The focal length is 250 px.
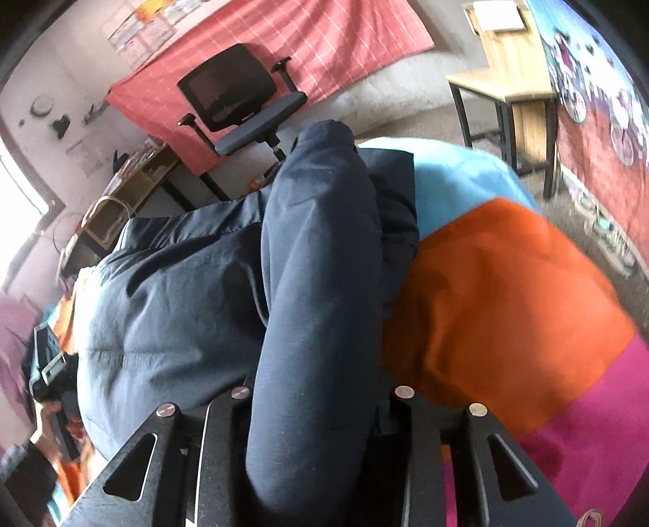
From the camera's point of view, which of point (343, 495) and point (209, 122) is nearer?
point (343, 495)

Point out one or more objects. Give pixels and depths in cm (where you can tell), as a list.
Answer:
- wooden table (506, 80)
- red checked cloth (291, 52)
- black office chair (239, 102): 106.5 cm
- jacket (161, 291): 16.9 cm

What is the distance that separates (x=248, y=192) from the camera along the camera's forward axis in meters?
1.73

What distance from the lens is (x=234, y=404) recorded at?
0.07 metres

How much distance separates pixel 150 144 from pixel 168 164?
29.7 centimetres

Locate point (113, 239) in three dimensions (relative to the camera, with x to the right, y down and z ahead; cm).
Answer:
(-83.5, -16.8, 73.1)

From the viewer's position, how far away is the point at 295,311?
0.08 meters

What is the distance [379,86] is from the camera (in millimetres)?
1203

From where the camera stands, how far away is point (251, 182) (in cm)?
166.2

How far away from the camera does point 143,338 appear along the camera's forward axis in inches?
6.19

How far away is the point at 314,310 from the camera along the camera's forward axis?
0.08 m

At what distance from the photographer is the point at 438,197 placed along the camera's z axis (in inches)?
8.22

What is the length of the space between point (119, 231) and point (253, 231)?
0.99 meters

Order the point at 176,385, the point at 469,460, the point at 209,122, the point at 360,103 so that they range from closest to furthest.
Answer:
1. the point at 469,460
2. the point at 176,385
3. the point at 209,122
4. the point at 360,103

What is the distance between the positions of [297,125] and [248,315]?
1.63 meters

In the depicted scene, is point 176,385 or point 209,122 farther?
point 209,122

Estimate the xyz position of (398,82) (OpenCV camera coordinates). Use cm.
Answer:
(49.6, -129.0, 117.4)

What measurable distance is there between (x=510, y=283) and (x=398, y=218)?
3.70 inches
